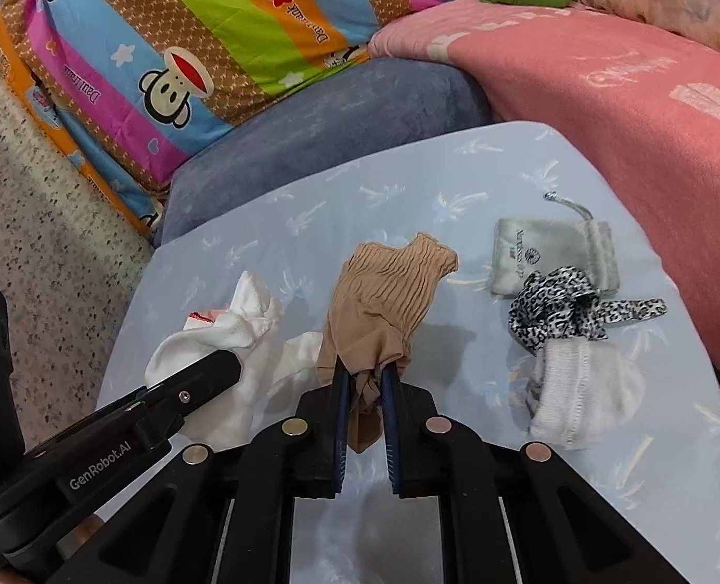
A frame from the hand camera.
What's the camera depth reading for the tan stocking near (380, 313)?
13.5cm
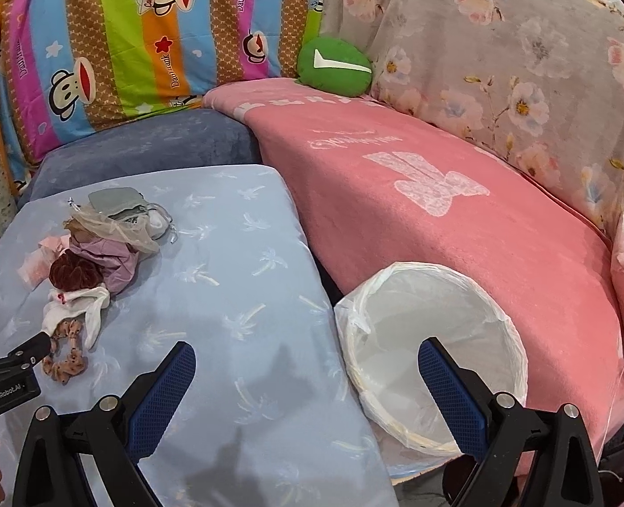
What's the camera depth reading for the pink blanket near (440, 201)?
45.1cm
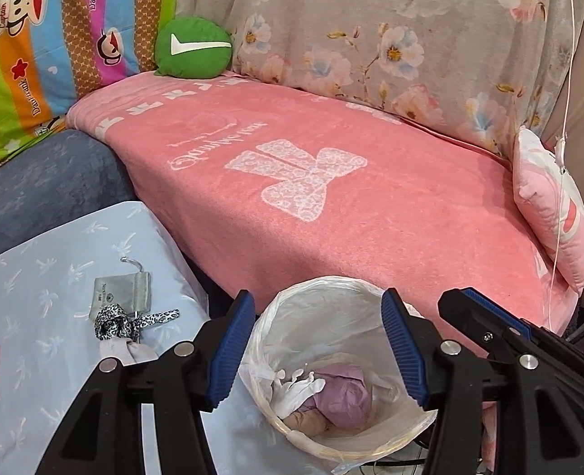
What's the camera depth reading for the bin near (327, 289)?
39.1cm
